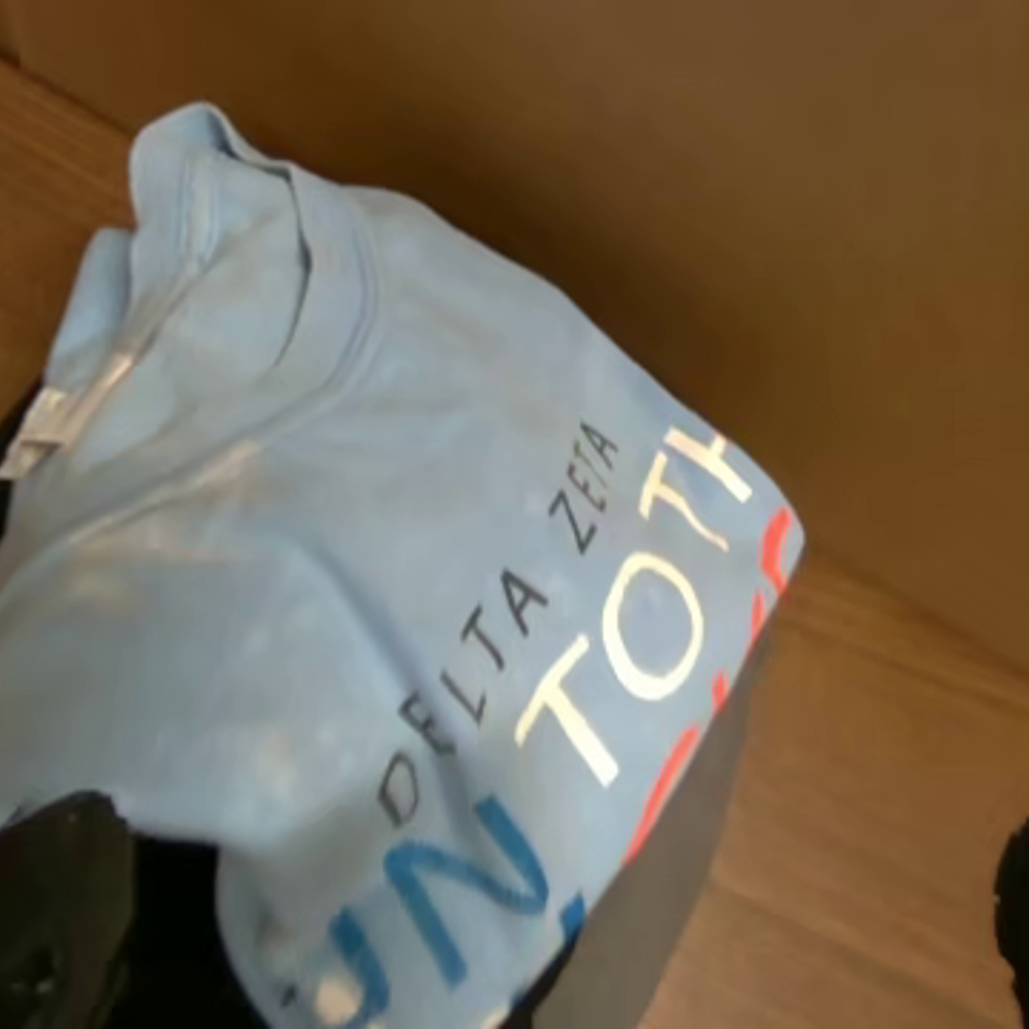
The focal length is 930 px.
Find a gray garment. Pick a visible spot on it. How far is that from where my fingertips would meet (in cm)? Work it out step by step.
Where the fingertips would meet: pixel (562, 844), depth: about 9.5 cm
Gray garment: pixel (393, 561), depth: about 23.8 cm
Ahead = object depth - fingertip depth = 23.8 - 9.5 = 14.3 cm
Right of the fingertips: about -4.5 cm
Down from the fingertips: about -2.2 cm
Distance = sqrt(ahead^2 + right^2 + down^2) = sqrt(14.3^2 + (-4.5)^2 + (-2.2)^2) = 15.2 cm
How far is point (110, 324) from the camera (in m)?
0.25
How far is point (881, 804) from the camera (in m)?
0.42
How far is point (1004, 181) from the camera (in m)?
0.24
